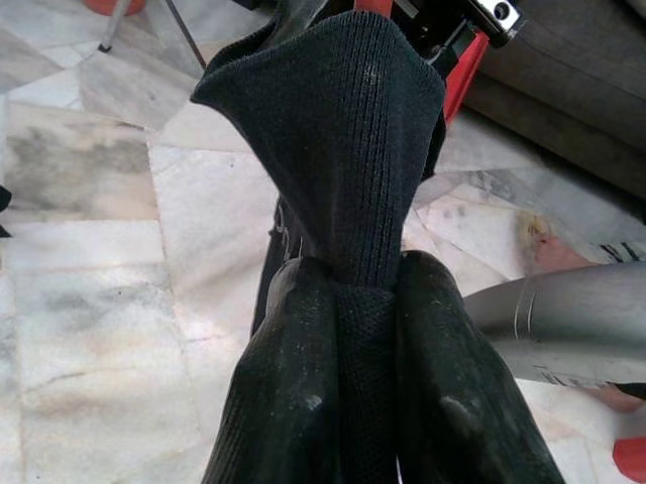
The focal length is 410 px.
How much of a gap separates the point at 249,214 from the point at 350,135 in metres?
0.910

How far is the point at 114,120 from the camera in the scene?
1047 mm

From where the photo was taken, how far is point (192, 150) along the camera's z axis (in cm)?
103.4

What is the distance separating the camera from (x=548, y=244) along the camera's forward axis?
3.822 ft

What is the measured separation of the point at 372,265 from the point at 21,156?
1.161m

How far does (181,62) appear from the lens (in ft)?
3.863

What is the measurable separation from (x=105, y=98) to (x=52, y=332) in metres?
0.626

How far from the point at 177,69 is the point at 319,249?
1.252 meters

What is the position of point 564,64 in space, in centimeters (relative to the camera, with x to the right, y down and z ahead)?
(57.4, -42.3, 97.8)

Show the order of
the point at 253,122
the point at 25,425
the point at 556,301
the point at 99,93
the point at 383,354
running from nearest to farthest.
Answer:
the point at 383,354 → the point at 253,122 → the point at 556,301 → the point at 25,425 → the point at 99,93

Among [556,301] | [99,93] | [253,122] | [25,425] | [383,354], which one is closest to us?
[383,354]

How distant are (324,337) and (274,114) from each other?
0.182 feet

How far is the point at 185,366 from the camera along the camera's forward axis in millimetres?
794

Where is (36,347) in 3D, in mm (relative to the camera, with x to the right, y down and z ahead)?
(-549, 204, 775)

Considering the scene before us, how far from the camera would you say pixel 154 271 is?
87.5 cm

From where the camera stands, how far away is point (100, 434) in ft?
2.368

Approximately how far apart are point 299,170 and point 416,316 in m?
0.044

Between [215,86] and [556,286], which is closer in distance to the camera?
[215,86]

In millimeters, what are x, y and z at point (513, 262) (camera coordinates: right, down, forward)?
(509, 61, 1110)

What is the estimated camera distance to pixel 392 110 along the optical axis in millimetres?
82

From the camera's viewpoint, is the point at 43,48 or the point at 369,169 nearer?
the point at 369,169

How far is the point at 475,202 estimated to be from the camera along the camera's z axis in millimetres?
1198

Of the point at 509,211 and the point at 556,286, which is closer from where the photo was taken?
the point at 556,286
